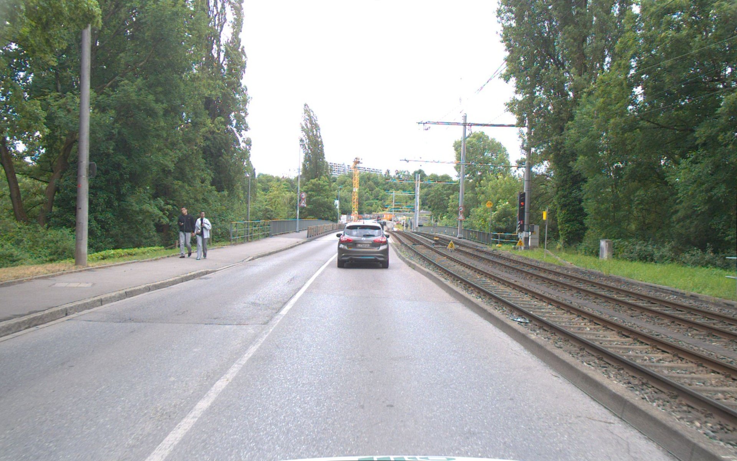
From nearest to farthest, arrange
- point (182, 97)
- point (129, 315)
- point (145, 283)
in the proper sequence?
1. point (129, 315)
2. point (145, 283)
3. point (182, 97)

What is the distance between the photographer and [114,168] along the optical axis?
2640 centimetres

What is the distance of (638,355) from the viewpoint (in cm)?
964

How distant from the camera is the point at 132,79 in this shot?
25979mm

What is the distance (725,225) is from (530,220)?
69.0ft

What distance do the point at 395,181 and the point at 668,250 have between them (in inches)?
1435

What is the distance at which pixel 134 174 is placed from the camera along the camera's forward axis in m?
27.5

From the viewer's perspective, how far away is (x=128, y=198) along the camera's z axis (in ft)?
87.9

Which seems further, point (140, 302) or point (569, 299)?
point (569, 299)

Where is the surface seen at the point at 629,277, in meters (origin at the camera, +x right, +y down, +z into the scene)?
(8.79, 1.68, 21.35)

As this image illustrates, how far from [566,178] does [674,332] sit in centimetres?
2719

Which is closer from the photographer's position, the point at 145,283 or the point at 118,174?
the point at 145,283

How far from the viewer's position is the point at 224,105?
4364 centimetres

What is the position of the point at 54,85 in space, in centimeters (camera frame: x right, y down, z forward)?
(-1467, -618, 2841)

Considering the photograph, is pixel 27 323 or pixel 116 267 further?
pixel 116 267

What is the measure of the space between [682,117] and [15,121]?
2649 centimetres

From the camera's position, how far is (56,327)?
894 centimetres

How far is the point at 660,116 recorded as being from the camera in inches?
1190

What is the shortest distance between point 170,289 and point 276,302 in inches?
121

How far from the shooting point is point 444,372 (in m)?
6.54

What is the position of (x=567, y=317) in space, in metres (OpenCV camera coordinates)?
(4.20, 1.89, 13.51)

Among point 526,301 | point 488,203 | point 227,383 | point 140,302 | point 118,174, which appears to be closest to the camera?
point 227,383

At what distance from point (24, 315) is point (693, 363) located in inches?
384
